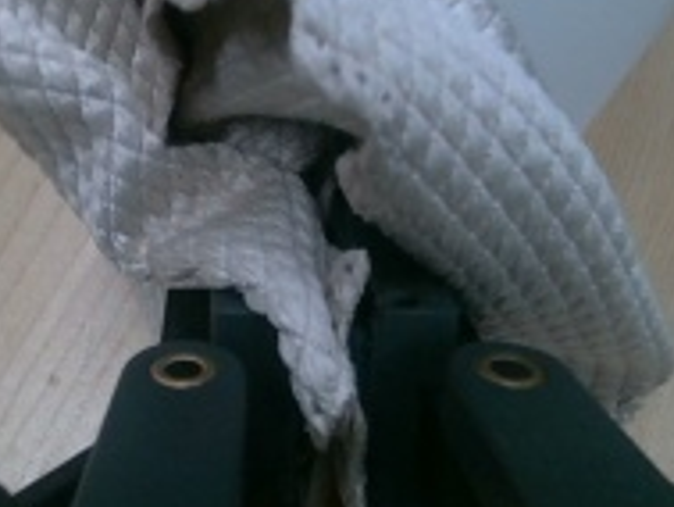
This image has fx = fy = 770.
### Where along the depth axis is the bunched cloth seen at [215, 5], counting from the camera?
Approximately 8.1 cm.

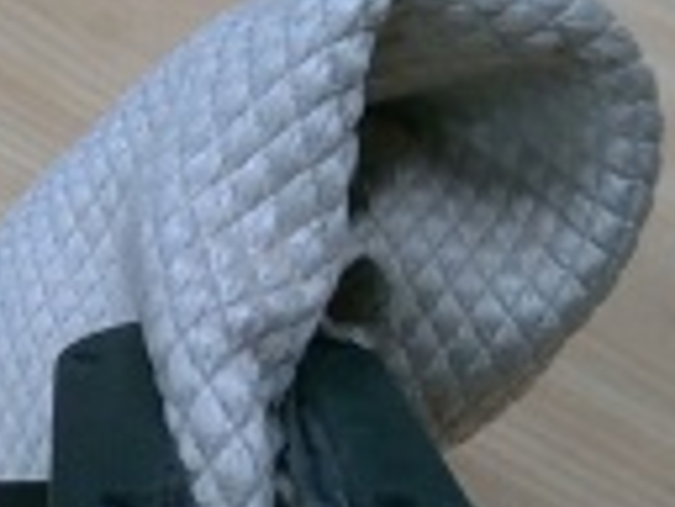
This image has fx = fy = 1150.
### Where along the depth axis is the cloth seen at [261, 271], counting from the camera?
Approximately 9.0 cm.

